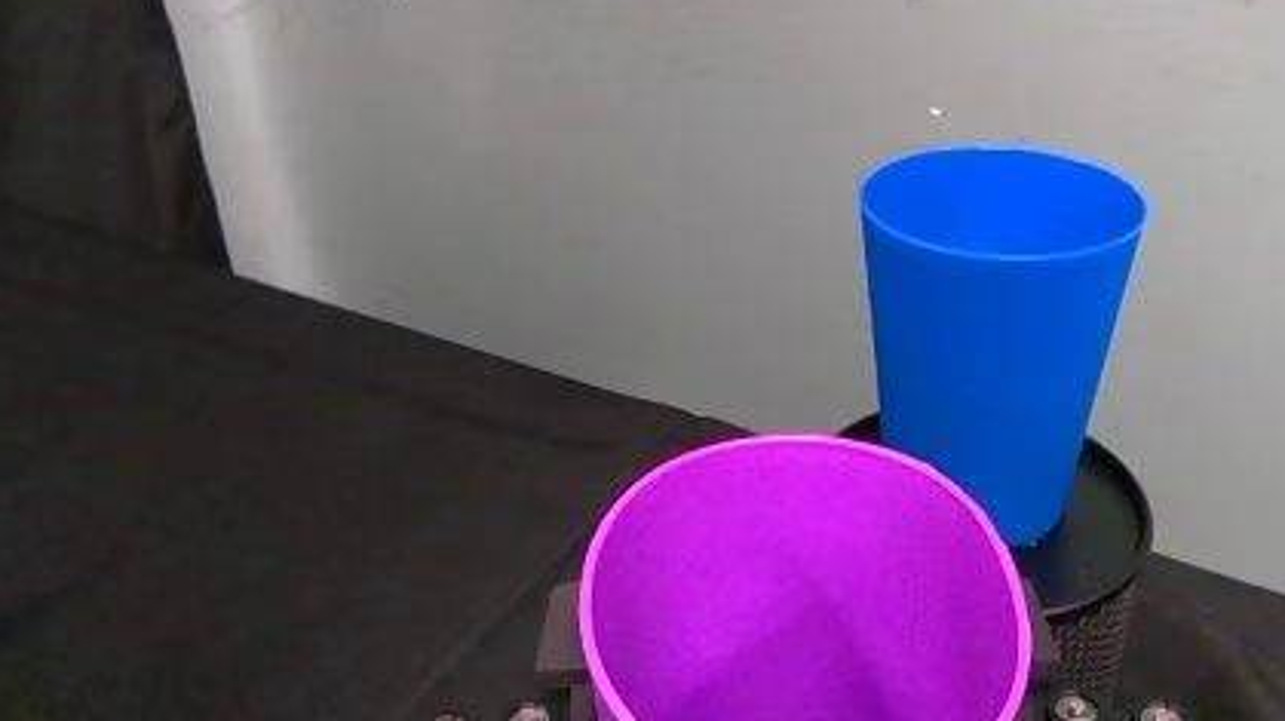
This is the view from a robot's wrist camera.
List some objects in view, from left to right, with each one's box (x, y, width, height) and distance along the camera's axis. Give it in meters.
1. black mesh holder: [843, 414, 310, 292], 0.276 m
2. blue cup: [859, 144, 288, 402], 0.245 m

